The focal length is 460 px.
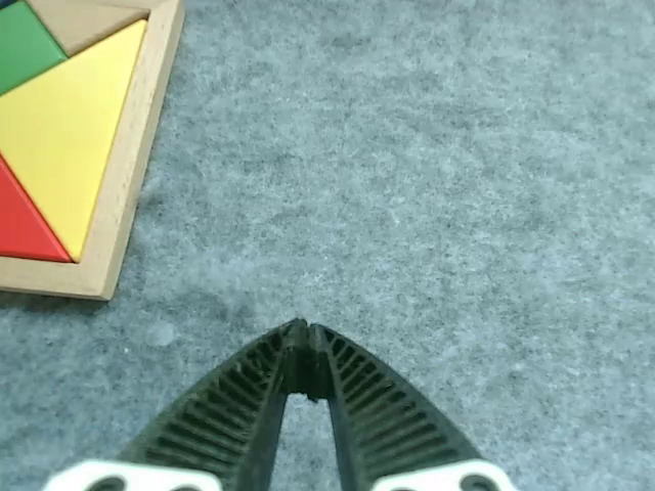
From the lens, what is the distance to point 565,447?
144 millimetres

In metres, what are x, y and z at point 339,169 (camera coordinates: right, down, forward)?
(0.000, -0.028, 0.169)

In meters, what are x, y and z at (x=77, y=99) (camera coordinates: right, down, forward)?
(-0.092, -0.051, 0.163)

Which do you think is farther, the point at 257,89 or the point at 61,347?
the point at 257,89

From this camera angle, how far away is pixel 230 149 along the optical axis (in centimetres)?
17.0

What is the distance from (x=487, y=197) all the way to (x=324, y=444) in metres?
0.101

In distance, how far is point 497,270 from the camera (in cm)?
16.0

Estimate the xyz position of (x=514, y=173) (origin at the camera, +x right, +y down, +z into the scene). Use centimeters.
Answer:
(6.5, -2.7, 17.2)

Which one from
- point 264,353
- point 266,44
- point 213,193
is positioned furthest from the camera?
point 266,44

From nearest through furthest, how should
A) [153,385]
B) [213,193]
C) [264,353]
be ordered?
[264,353] < [153,385] < [213,193]

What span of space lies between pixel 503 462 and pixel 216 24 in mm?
190

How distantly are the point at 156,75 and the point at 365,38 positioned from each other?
3.26 inches

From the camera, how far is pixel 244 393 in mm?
96

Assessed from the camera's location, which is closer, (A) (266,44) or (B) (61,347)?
(B) (61,347)

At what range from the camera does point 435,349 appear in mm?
151

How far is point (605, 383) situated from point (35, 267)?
186mm

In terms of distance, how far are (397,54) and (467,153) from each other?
51 millimetres

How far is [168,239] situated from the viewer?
0.520 ft

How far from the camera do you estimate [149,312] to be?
5.93 inches

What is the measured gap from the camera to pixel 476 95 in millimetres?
182

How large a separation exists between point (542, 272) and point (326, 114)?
0.320 ft

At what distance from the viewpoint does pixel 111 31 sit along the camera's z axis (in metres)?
0.172

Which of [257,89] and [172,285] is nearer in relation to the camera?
[172,285]
